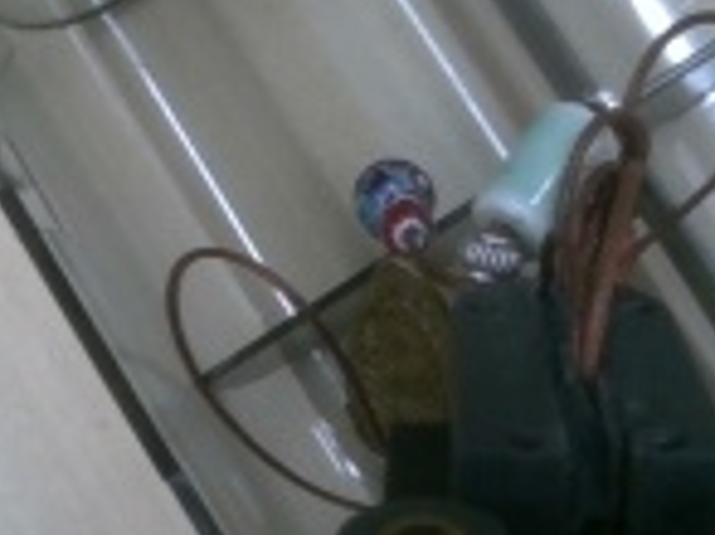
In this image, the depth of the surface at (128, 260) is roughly 0.157 m.
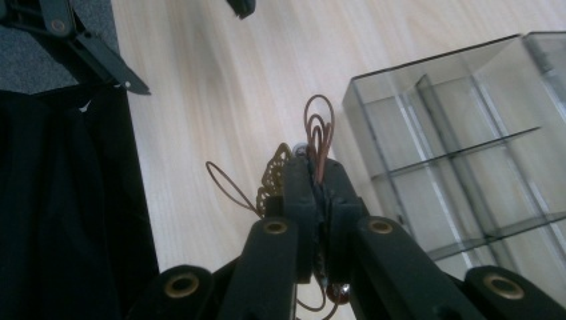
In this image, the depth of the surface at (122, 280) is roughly 0.244 m.
